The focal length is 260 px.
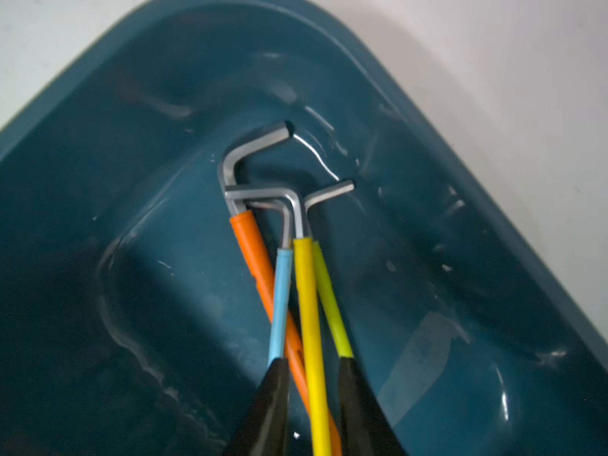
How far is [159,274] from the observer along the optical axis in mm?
135

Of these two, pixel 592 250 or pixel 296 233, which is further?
pixel 592 250

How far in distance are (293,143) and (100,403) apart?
137mm

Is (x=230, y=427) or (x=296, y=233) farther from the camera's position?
(x=230, y=427)

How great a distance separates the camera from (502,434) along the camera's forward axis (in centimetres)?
14.1

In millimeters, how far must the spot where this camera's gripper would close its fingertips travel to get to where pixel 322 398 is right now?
22

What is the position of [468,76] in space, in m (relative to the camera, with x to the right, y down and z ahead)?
(0.091, -0.079, 0.140)

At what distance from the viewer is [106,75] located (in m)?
0.079

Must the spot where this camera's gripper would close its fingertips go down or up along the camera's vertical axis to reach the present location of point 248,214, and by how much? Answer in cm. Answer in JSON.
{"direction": "up", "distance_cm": 5.6}

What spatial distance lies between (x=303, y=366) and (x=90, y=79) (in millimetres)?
128

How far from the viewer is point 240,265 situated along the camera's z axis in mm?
137

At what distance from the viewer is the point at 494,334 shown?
0.456 feet

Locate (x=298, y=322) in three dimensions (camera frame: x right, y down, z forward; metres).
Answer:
(-0.002, 0.044, 0.128)

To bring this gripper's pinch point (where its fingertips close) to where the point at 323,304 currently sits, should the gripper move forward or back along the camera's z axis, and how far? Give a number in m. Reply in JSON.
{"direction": "forward", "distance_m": 0.032}

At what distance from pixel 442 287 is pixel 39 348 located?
18.3cm

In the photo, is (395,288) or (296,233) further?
(395,288)

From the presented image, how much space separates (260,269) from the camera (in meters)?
0.122

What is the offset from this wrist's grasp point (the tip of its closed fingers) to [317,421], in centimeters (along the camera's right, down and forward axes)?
(0.3, 2.5, 1.2)

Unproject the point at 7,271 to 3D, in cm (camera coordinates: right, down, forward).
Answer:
(-10.3, 1.4, 9.1)

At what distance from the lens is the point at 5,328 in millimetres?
91

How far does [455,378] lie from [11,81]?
278 millimetres

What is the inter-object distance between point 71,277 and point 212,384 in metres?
0.083

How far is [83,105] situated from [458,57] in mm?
173

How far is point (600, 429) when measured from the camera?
0.106m

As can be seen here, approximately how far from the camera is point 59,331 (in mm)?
108
